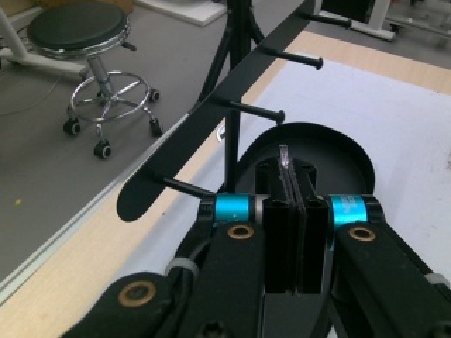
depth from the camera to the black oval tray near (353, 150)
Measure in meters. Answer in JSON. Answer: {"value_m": 0.378}
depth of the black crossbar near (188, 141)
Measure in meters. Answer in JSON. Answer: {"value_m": 0.173}
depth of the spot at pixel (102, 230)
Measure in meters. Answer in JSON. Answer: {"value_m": 0.362}
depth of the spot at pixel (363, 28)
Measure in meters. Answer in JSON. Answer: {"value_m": 1.824}
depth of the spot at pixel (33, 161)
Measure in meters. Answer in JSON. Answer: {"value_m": 1.302}
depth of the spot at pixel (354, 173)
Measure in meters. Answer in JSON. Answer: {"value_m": 0.372}
